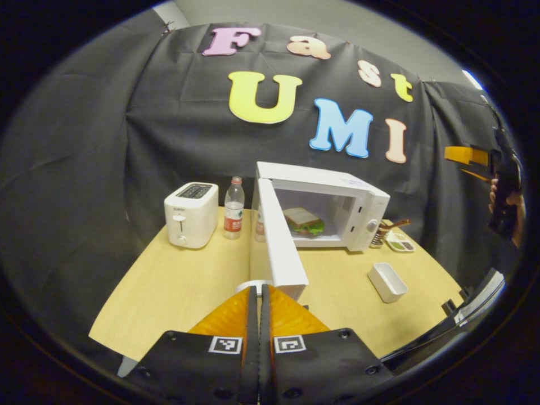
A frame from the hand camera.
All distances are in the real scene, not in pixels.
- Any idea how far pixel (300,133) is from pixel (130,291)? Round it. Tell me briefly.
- 93 centimetres or so.
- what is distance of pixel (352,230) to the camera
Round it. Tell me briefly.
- Its depth is about 61 centimetres.
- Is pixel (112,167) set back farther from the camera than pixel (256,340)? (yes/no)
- Yes.
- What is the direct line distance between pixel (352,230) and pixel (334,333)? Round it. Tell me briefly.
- roughly 61 centimetres
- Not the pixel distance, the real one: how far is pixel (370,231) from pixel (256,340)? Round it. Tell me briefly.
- Around 64 centimetres.
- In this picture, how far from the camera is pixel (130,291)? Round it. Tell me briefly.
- Roughly 29 centimetres from the viewpoint.
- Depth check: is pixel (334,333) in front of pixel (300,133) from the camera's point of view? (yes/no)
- Yes.
